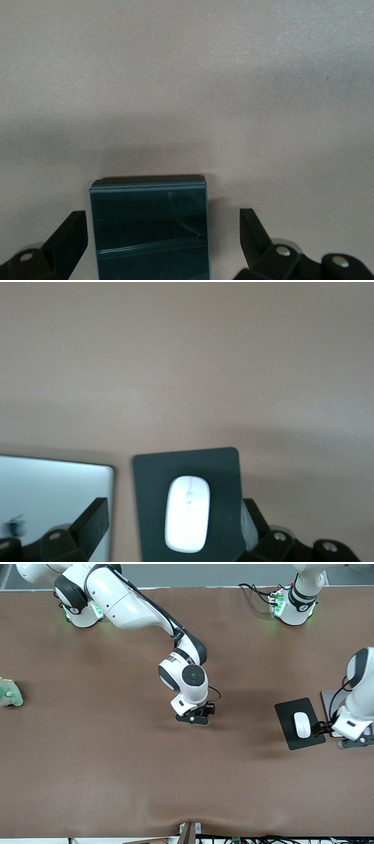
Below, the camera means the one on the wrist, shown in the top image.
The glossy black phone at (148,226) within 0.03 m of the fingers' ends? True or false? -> true
